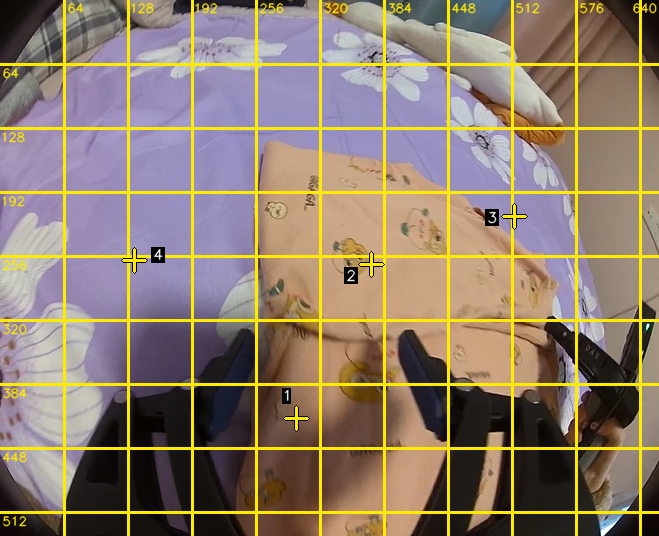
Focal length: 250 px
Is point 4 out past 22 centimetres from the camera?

No.

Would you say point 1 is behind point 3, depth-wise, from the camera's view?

No.

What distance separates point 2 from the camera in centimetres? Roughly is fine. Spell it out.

Sixteen centimetres.

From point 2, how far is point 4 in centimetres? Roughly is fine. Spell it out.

Fourteen centimetres.

